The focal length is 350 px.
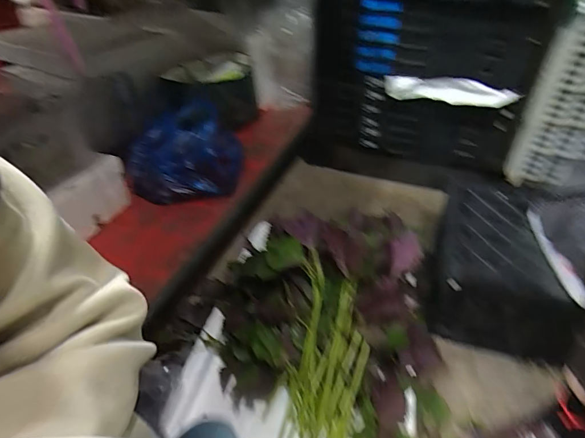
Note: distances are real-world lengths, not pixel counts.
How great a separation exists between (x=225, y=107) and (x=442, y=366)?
0.82 metres

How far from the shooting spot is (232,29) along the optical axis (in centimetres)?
117.6

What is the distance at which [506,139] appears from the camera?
3.327ft

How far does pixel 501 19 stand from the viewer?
85.3cm

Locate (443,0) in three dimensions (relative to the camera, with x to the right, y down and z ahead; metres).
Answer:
(0.369, -0.535, 0.837)

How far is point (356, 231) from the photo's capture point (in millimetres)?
802

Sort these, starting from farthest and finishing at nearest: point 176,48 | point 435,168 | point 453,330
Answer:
point 435,168 → point 176,48 → point 453,330

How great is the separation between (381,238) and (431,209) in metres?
0.44

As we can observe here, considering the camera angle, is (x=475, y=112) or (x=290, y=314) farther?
(x=475, y=112)

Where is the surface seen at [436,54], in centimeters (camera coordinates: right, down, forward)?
(39.9, -45.7, 95.1)

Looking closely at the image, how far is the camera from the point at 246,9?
1.05m

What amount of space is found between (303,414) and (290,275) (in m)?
0.27

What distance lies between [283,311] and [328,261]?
5.50 inches

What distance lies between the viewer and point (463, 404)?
708 mm

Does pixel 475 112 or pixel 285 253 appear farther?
pixel 475 112

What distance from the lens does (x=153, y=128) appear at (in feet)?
2.90

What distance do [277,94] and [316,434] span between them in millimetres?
967

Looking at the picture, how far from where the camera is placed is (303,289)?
0.72 m

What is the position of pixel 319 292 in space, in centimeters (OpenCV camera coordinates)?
(5.6, 14.8, 70.7)

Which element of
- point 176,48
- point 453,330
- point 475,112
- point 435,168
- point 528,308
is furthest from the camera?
point 435,168

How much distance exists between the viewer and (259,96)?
3.885 feet

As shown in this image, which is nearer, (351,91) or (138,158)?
(138,158)

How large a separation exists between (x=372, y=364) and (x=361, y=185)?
72.2 centimetres
